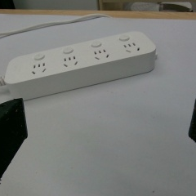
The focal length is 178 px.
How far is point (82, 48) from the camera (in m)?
0.256
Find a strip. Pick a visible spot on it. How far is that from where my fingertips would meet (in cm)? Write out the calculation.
Where the fingertips would meet: pixel (104, 108), depth ≈ 11.2 cm
Strip: pixel (81, 63), depth ≈ 22.8 cm
Forward = object depth - fingertip depth = 22.8 - 11.2 = 11.6 cm
Right of the fingertips ≈ -2.1 cm
Down from the fingertips ≈ -5.1 cm
Total distance = √(forward² + right² + down²) = √(11.6² + (-2.1)² + (-5.1)²) = 12.8 cm
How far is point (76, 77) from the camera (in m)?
0.229
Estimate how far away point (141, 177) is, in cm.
14.6
